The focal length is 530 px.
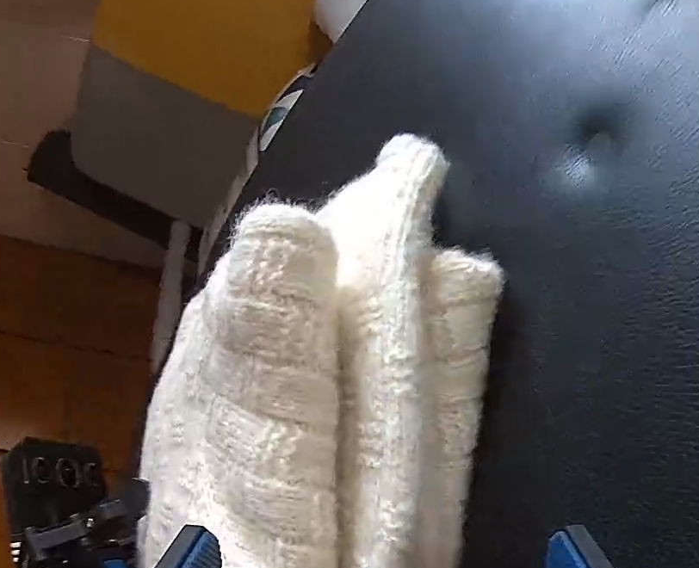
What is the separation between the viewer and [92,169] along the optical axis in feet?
3.948

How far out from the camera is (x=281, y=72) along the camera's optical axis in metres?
0.959

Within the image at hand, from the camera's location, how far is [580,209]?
0.127m

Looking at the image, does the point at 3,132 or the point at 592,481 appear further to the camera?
the point at 3,132

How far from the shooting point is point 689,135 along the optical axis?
99 mm

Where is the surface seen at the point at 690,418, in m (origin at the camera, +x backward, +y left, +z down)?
(-0.084, -0.065, 0.023)

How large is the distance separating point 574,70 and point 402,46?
5.61 inches

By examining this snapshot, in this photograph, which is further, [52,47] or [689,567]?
[52,47]

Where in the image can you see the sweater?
[325, 472]

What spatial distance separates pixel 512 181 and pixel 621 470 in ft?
0.303

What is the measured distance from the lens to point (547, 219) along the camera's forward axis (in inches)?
5.41

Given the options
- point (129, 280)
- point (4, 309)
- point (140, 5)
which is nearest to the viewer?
point (140, 5)

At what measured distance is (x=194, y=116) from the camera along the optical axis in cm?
104.7

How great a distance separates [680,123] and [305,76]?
91.1 cm

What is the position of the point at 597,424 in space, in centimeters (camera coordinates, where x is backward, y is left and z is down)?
(-10.4, -5.5, 2.9)

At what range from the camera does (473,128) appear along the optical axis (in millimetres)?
182

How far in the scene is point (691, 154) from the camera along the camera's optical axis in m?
0.098

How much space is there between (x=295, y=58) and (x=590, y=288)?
3.073 ft
